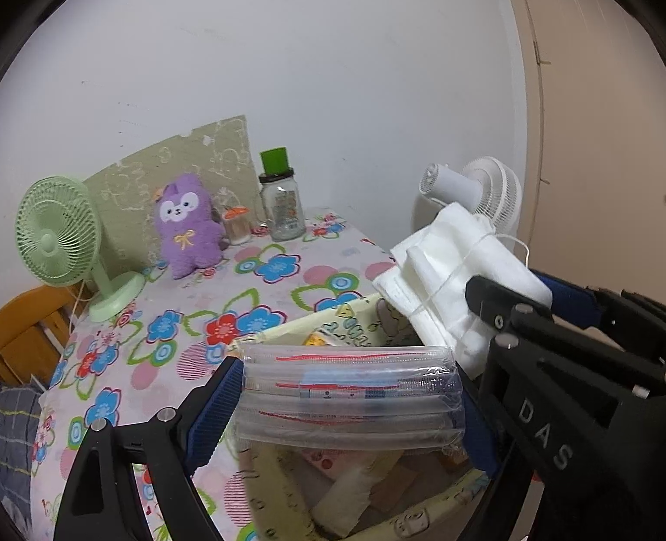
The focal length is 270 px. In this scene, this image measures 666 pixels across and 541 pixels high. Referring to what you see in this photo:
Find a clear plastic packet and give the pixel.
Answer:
[350, 392]

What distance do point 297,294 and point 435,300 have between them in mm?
279

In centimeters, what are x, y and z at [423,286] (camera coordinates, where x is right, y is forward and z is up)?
(4.6, 13.0, -0.8)

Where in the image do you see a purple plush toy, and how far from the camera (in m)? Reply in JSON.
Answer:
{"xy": [187, 227], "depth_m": 0.471}

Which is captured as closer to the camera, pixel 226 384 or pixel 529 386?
pixel 529 386

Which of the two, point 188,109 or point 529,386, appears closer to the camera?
point 529,386

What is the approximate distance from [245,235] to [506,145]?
101.0 cm

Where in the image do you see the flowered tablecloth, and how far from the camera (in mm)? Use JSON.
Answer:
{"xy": [172, 332], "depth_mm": 348}

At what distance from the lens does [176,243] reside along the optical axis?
465 millimetres

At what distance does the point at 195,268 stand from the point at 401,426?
525 millimetres

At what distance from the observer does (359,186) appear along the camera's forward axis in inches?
27.87

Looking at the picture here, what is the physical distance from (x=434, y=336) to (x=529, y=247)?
3.939ft

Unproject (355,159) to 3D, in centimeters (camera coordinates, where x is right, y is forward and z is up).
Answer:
(5.8, 66.7, 29.6)

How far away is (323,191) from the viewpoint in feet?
2.226

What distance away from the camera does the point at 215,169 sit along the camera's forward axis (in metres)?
0.551

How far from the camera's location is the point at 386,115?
0.631 meters

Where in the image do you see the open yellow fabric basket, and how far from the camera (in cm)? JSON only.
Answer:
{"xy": [289, 492], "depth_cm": 12.1}

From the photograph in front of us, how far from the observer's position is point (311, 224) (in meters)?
0.600

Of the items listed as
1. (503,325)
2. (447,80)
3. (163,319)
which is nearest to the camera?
(503,325)

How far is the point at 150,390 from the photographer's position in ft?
0.837

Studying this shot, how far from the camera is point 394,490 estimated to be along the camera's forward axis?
0.455 feet
